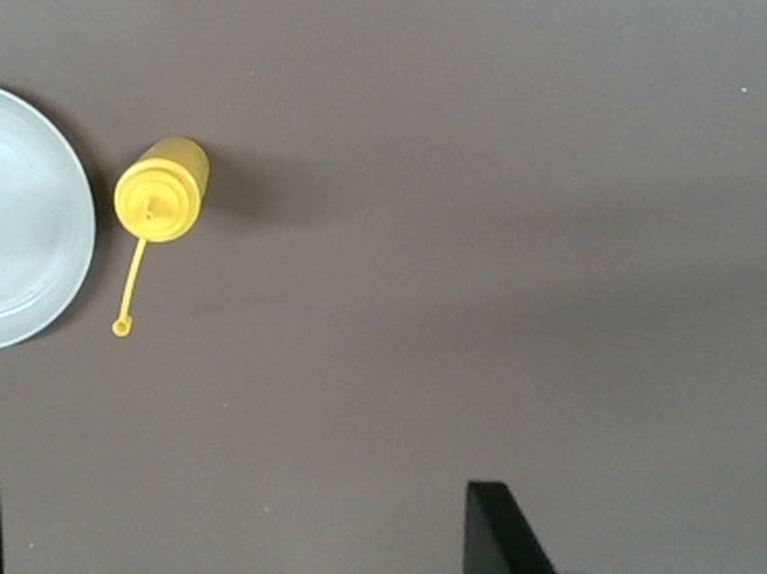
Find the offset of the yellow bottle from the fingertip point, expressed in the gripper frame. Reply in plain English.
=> 5.8cm to the left, 4.1cm up and 27.6cm forward in the hand's frame.
